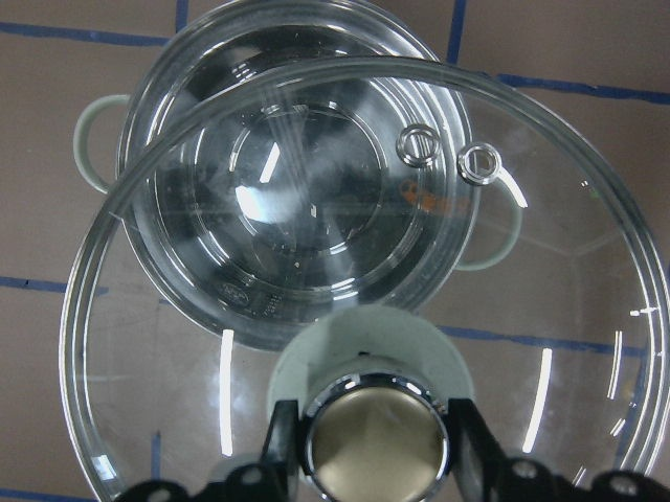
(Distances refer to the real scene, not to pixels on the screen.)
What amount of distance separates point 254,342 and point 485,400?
0.27m

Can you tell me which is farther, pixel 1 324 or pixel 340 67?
pixel 1 324

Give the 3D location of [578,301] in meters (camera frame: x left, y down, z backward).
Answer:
(-0.228, 0.048, -0.461)

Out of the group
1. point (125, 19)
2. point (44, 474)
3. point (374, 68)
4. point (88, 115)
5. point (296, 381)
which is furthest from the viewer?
point (44, 474)

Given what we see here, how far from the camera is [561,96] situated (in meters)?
0.43

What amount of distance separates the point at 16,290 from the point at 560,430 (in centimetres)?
55.5

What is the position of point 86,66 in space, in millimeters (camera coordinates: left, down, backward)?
(226, -166, -437)

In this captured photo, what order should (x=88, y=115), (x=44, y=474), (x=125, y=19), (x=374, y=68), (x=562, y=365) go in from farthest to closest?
(x=44, y=474) > (x=562, y=365) > (x=125, y=19) > (x=88, y=115) > (x=374, y=68)

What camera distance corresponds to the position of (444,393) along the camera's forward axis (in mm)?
158

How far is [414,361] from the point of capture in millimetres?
158

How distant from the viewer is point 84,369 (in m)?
0.19

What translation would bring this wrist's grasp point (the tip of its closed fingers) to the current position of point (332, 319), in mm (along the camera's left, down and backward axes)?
(13, -35, -1)

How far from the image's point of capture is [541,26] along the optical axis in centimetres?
41.9

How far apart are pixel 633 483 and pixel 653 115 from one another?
0.43 m

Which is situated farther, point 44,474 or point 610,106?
point 44,474

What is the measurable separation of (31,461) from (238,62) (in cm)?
46.9

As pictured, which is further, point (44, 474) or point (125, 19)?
point (44, 474)

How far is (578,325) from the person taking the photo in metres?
0.47

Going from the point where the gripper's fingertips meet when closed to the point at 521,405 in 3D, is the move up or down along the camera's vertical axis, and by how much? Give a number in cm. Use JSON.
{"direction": "down", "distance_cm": 9.5}

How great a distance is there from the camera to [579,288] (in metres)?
0.46

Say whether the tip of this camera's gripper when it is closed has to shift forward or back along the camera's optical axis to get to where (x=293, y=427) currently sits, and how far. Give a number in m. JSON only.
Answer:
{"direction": "back", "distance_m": 0.021}

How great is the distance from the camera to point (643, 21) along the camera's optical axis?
16.36 inches

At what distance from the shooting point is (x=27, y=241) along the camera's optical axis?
18.37 inches

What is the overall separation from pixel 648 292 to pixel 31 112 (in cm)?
49.8

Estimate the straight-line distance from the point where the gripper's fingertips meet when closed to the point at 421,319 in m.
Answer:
0.04

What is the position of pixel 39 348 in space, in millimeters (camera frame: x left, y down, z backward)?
(298, 98, -486)

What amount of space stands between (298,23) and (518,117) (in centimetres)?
17.9
